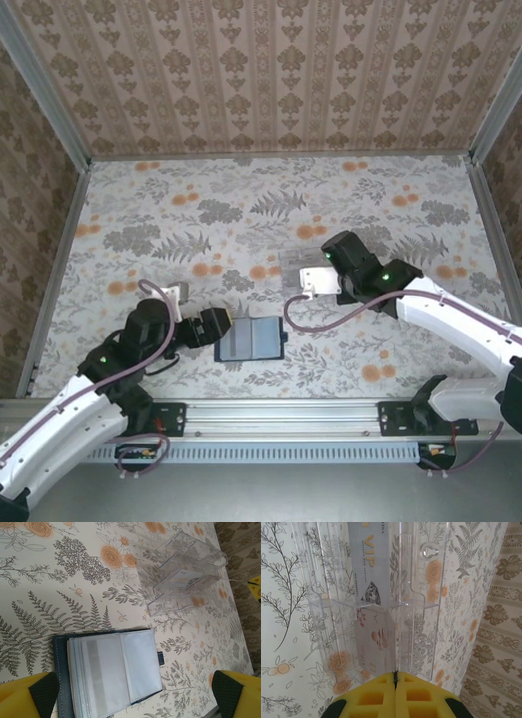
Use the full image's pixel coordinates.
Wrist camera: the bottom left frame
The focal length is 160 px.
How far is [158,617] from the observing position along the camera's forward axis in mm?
303

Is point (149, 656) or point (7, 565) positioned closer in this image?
point (7, 565)

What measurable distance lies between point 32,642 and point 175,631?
254 mm

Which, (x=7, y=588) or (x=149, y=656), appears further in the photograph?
(x=149, y=656)

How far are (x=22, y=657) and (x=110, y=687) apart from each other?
10.1 centimetres

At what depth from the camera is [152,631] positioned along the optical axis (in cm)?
25.3

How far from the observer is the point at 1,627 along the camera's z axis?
0.148 metres

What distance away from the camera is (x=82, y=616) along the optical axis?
0.669ft

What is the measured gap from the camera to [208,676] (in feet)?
1.227

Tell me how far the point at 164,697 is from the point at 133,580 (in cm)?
20.6

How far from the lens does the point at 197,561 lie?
28.7 cm

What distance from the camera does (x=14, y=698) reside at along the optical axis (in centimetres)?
6.2

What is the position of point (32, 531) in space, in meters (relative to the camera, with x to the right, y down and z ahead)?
(-0.118, -0.105, 0.187)

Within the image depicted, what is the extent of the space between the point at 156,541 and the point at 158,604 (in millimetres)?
158

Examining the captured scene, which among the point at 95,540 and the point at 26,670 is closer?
the point at 26,670

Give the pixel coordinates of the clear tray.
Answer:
(183, 567)

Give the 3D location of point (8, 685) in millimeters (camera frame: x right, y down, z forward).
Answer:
(-57, 30, 73)

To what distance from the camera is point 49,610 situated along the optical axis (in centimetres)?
17.9
